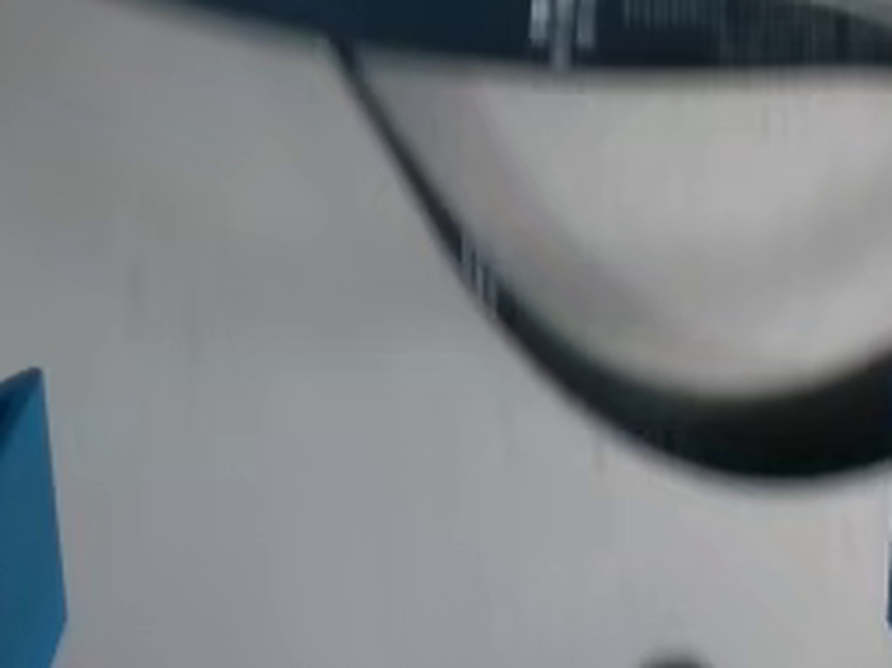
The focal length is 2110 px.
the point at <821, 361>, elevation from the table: 0in.
